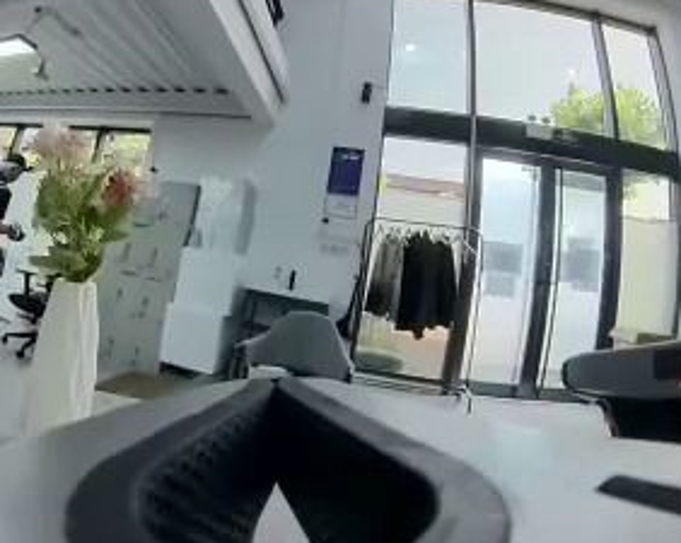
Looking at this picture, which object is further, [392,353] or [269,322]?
[392,353]

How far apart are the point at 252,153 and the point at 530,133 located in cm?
287.4

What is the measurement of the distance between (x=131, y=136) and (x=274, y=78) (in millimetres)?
1955

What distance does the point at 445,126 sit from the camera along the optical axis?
3.522 metres

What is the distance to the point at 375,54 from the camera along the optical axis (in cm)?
333.2

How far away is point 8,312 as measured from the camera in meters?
2.940

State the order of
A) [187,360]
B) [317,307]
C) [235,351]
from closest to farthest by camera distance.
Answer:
[235,351] < [187,360] < [317,307]

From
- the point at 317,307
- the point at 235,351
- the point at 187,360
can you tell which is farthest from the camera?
the point at 317,307

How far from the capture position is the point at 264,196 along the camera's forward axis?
128.90 inches

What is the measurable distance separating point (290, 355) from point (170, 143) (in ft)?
9.234

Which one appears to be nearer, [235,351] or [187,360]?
[235,351]

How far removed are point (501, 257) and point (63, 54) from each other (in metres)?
4.690

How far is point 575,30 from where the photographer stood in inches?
142.32

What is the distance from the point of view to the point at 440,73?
139.80 inches

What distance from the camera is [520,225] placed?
3.582 metres

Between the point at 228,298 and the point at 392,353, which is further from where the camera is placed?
the point at 392,353

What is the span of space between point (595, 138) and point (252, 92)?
11.969ft

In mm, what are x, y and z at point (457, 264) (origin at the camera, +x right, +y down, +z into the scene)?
(1109, -53, 3497)

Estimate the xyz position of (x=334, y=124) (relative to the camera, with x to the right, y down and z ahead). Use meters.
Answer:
(-0.029, -1.393, 3.300)

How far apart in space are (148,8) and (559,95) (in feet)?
13.629

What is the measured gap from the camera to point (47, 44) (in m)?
2.203

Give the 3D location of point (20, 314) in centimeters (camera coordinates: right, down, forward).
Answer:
(-320.1, 58.3, 290.8)

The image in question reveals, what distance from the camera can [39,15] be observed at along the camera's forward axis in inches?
70.03
